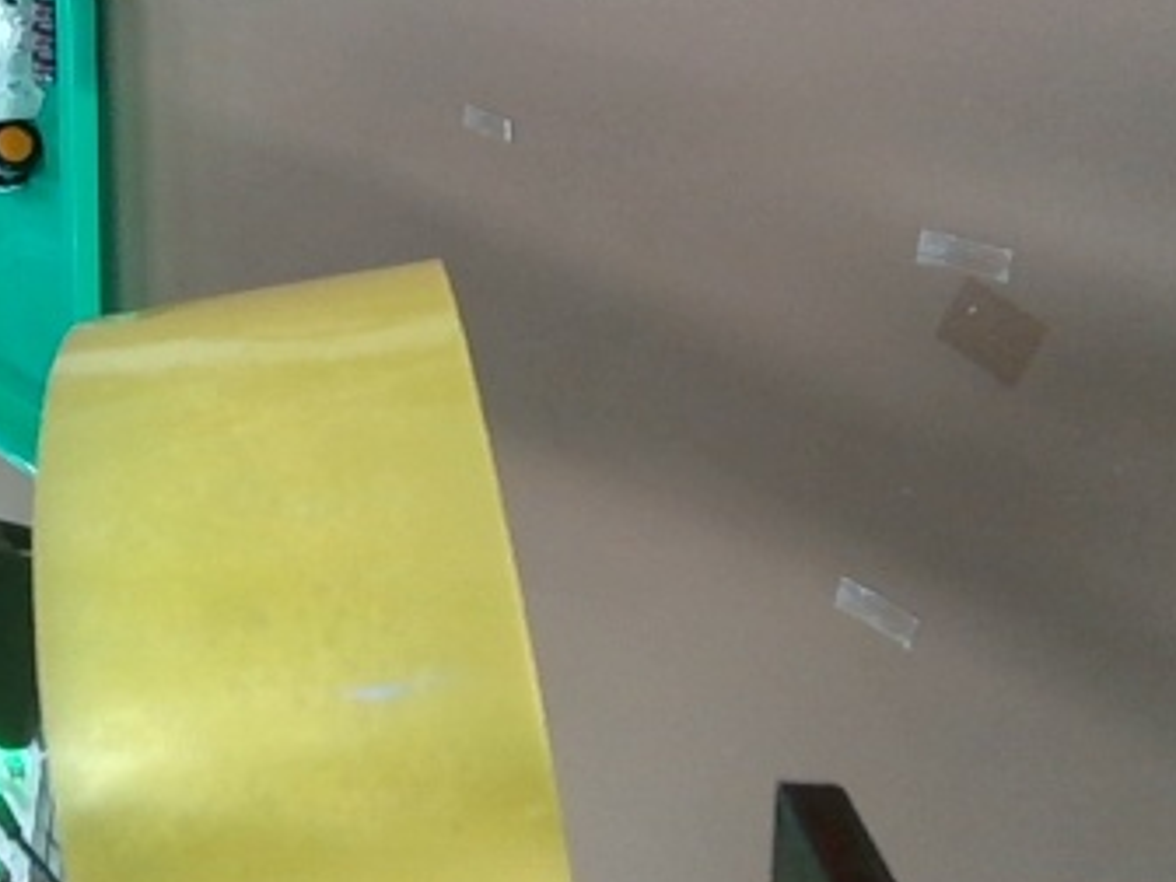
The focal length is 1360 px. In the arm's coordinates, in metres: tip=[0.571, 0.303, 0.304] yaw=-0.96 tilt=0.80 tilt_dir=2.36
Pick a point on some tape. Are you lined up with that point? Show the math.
Tape: at (316, 869)
Where the gripper would land if it went straight down: (388, 810)
Error right in the picture ≈ 0.013 m (measured parallel to the ground, though from here the point appears left of the landing spot)
Error up in the picture ≈ 0.009 m (measured parallel to the ground, though from here the point appears below the landing spot)
Picture right, in the arm's axes = (cos(yaw), sin(yaw)) = (cos(-0.96), sin(-0.96)) = (0.574, -0.819)
Picture up, in the arm's axes = (-sin(yaw), cos(yaw)) = (0.819, 0.574)
Move = error right × picture right + error up × picture up = 0.013 × (0.574, -0.819) + 0.009 × (0.819, 0.574) = (0.015, -0.005) m
New position = tip + move = (0.571, 0.303) + (0.015, -0.005) = (0.586, 0.298) m
Length of the move = √(0.015² + (-0.005)²) = 0.016 m
Lined up (within 0.02 m)? 0.016 < 0.02, so yes
